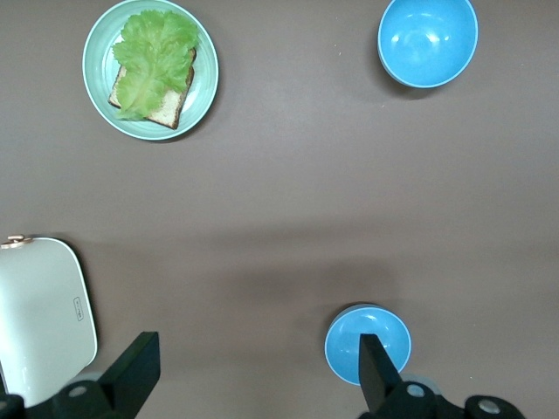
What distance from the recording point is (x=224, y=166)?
0.530 m

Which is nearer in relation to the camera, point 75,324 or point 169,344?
point 75,324

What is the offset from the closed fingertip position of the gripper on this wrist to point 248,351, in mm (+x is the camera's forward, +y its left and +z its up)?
(417, 48, -176)

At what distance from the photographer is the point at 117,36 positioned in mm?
495

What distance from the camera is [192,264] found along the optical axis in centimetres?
55.7

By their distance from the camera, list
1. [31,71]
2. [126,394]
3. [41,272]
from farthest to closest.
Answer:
[31,71] → [41,272] → [126,394]

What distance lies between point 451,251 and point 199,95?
467 millimetres

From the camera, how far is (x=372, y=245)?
1.794 ft

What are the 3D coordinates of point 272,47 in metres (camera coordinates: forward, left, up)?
(0.501, 0.014, 0.246)

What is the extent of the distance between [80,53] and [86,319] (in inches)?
16.47

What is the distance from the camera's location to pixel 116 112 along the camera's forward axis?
1.662 feet

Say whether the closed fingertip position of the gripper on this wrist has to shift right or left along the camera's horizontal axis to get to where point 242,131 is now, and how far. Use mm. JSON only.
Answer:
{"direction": "left", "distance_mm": 51}

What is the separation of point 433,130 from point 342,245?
226 millimetres

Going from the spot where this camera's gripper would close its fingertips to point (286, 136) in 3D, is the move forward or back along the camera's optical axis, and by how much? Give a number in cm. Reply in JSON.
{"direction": "forward", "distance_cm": 35.7}

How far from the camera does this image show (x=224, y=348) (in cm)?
58.1

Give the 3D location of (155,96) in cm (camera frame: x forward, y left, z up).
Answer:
(48.9, 18.5, 17.0)

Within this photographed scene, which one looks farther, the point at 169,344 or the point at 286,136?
the point at 169,344

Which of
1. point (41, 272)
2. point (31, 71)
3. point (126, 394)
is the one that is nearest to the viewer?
point (126, 394)

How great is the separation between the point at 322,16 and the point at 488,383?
2.181ft

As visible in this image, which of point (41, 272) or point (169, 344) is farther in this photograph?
point (169, 344)

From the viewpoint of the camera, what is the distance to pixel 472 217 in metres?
0.537

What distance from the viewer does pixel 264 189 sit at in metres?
0.535

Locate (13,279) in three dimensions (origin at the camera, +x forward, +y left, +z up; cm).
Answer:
(42.2, 33.8, -8.4)

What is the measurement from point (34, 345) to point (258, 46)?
0.510 m

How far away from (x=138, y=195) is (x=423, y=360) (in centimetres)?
55.2

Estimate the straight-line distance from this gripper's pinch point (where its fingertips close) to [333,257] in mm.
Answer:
398

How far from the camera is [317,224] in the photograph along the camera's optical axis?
543 mm
